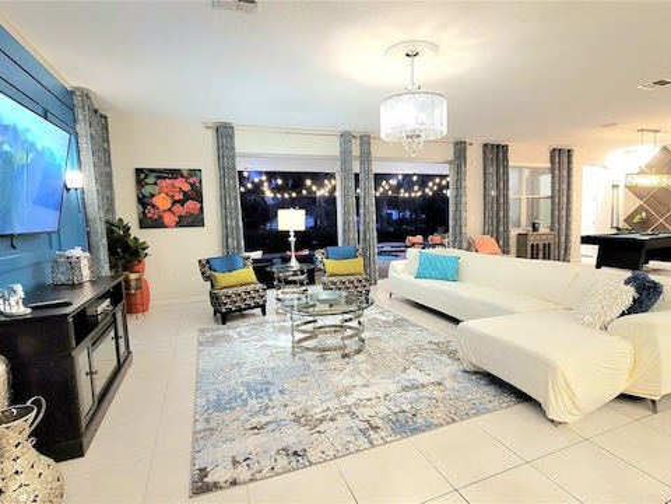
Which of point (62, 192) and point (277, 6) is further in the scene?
point (62, 192)

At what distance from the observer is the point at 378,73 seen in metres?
3.82

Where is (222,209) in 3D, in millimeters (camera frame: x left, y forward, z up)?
(1761, 6089, 677)

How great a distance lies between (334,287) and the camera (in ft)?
17.8

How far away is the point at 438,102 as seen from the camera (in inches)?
137

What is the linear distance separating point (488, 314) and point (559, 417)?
1527 mm

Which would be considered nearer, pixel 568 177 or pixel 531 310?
pixel 531 310

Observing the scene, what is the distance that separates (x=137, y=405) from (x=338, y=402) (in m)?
1.46

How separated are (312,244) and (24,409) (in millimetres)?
7415

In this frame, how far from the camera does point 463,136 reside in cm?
721

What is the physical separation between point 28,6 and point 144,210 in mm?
3370

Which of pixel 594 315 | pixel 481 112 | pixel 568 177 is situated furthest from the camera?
pixel 568 177

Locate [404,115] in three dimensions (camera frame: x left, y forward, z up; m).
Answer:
(-0.66, 3.49, 1.28)

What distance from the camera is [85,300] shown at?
2.54 metres

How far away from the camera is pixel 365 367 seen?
3200mm

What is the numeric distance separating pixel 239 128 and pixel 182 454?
16.9ft

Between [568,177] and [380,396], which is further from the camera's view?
[568,177]

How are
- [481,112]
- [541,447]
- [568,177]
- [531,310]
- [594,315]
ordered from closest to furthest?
[541,447] < [594,315] < [531,310] < [481,112] < [568,177]

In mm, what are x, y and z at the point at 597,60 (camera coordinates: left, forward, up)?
(-2601, 3555, 1887)

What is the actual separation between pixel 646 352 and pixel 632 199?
28.9 ft

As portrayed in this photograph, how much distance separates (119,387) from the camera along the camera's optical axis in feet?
10.2

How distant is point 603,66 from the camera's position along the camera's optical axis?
3699mm

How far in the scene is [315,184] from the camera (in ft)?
30.6
